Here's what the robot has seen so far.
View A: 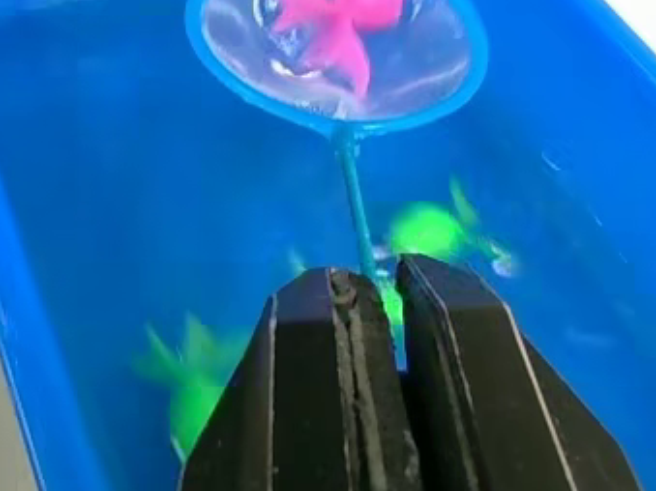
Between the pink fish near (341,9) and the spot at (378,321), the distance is 5.5 inches.
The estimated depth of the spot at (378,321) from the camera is 3.0 inches.
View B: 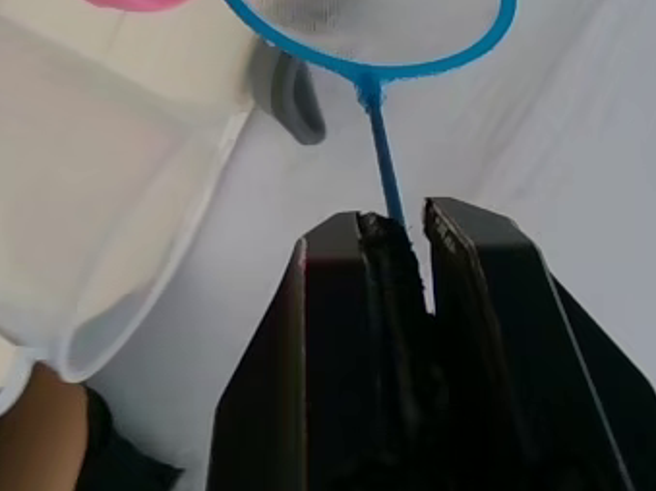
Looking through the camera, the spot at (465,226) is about 3.0 inches away.
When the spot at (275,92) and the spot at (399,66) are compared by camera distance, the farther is the spot at (275,92).
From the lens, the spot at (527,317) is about 2.6 inches away.
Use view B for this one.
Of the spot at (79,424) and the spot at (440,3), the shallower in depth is the spot at (440,3).
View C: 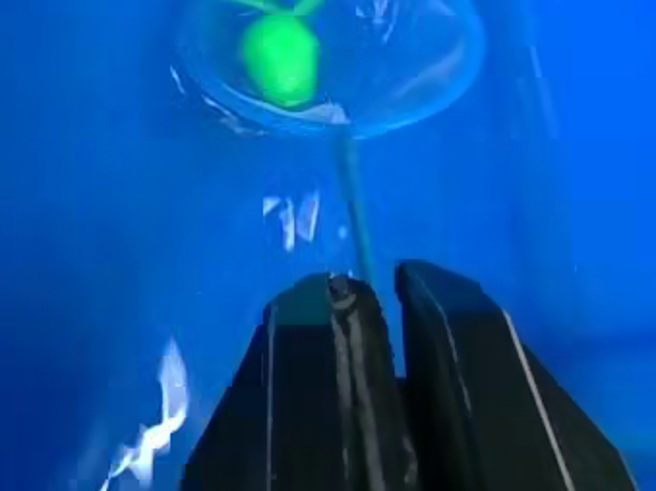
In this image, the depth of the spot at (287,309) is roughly 3.1 inches.
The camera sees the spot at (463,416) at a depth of 2.5 inches.
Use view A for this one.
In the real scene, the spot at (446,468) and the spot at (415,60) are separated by 5.8 inches, point to point.
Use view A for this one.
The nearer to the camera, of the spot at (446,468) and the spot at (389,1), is the spot at (446,468).
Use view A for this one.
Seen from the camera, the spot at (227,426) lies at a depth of 2.5 inches.
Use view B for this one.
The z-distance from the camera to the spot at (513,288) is 2.7 inches.
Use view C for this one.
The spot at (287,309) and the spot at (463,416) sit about 0.9 inches from each other.
